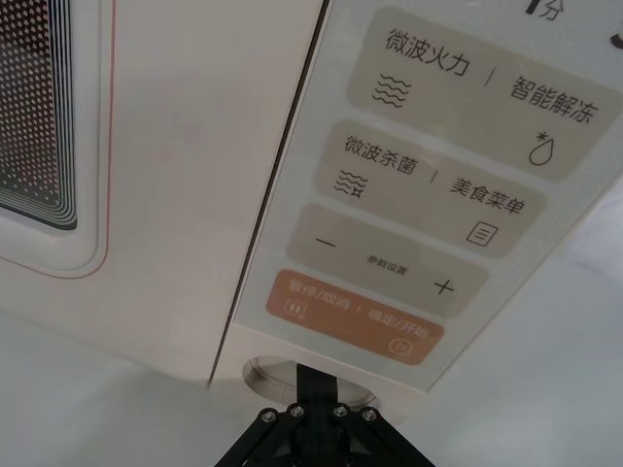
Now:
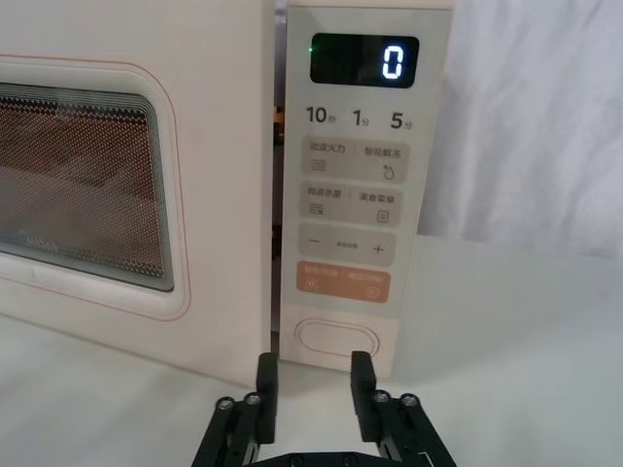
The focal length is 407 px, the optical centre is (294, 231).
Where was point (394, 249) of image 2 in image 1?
[474, 295]
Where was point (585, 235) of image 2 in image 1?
[588, 242]
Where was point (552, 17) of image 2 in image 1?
out of view
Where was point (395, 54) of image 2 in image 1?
out of view
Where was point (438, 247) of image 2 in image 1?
hidden
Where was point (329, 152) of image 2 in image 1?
[426, 65]
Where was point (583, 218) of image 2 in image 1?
[594, 223]
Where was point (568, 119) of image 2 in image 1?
out of view
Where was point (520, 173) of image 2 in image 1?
hidden
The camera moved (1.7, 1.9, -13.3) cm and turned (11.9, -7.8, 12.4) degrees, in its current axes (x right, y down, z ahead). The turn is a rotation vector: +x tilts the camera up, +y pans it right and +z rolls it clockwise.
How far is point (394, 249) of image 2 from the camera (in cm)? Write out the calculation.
Match in image 1: (474, 295)
Lens distortion: small
With the camera's turn undone = (474, 295) rotated by (-11.9, 7.8, -12.4) degrees = (577, 341)
Shift in x = 577 - 394 = 183 px
Pixels from centre = 577 - 294 = 283 px
Depth = (focal length · move right - pixels from centre · move ahead) / shift = (407 · 1.7 - 283 · (-13.3)) / 183 = (691.9 - (-3763.9)) / 183 = 4455.8 / 183 = 24.3 cm
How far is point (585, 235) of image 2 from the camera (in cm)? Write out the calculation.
Match in image 1: (588, 242)
Lens distortion: small
With the camera's turn undone = (588, 242) rotated by (-11.9, 7.8, -12.4) degrees = (691, 255)
Shift in x = 691 - 585 = 106 px
Pixels from centre = 691 - 294 = 397 px
Depth = (focal length · move right - pixels from centre · move ahead) / shift = (407 · 1.7 - 397 · (-13.3)) / 106 = (691.9 - (-5280.1)) / 106 = 5972 / 106 = 56.3 cm
